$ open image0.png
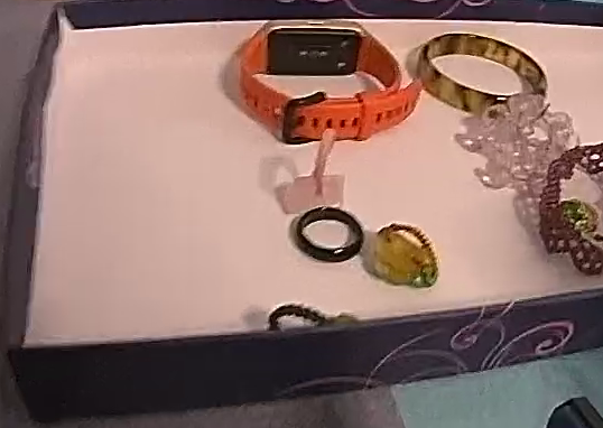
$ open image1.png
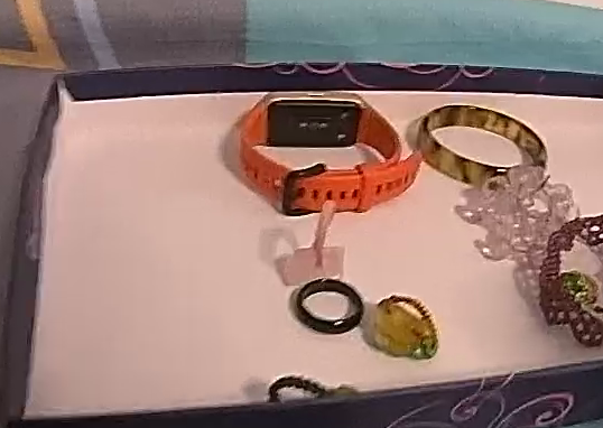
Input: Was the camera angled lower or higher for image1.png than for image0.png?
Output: higher
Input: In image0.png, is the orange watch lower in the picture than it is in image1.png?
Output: no
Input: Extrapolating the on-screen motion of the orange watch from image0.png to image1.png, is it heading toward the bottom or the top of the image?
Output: the bottom
